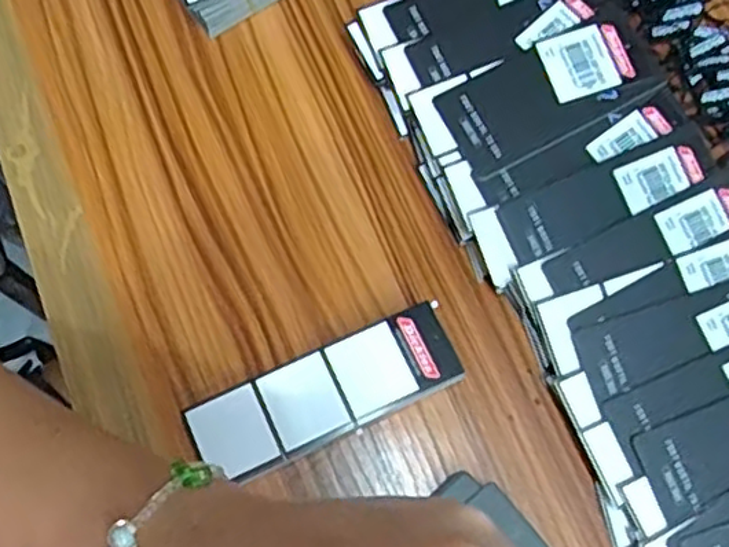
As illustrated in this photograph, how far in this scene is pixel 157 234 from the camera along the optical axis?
382mm

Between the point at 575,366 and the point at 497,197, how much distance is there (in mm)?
88

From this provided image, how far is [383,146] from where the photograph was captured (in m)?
0.405

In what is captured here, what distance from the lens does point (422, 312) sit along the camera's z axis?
13.90 inches

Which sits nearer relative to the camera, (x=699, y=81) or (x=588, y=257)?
(x=588, y=257)

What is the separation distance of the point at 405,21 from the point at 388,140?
61mm

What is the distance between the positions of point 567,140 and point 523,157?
0.023 metres

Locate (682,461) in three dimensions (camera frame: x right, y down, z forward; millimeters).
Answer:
(139, 82, 339)

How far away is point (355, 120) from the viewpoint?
1.346 feet

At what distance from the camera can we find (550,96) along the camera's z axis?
1.262ft

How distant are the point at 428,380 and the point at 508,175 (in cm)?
10.8

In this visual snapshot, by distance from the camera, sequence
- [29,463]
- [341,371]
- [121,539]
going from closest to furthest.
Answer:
[121,539] → [29,463] → [341,371]

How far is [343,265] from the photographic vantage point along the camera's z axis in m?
0.383

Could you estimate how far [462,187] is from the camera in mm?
377

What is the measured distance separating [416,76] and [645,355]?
0.174m

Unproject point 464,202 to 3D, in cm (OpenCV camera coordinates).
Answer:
(4.8, -3.4, 37.6)

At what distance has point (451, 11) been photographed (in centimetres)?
40.0

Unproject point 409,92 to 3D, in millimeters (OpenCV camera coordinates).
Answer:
(22, -90, 388)

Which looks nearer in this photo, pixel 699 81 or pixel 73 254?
pixel 73 254

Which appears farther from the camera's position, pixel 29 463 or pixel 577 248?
pixel 577 248

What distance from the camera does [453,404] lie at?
36.2 centimetres

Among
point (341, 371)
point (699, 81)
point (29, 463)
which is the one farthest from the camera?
point (699, 81)

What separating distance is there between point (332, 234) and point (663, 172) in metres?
0.163
